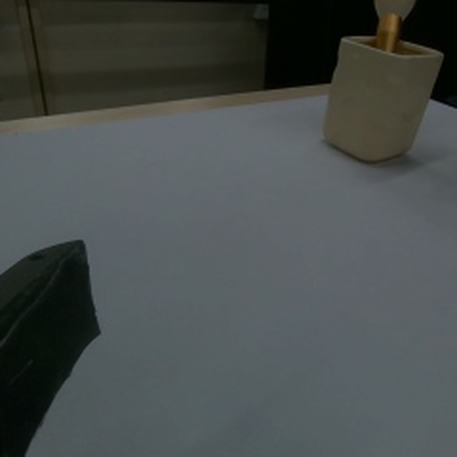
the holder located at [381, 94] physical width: 0.095m.
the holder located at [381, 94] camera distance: 0.388m.
